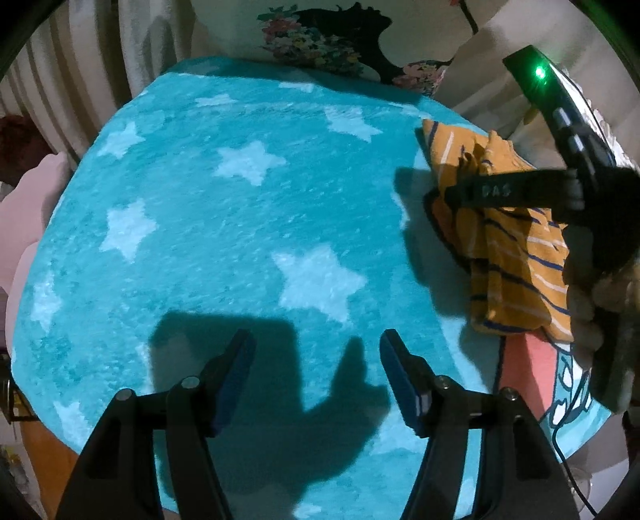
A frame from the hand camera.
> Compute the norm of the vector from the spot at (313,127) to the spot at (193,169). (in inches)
4.5 in.
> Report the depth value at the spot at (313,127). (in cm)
20.5 cm.
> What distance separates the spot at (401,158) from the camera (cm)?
21.1 cm.
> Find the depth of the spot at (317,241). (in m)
0.167 m.
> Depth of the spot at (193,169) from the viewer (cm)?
17.1 cm.
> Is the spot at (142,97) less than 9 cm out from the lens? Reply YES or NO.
NO.
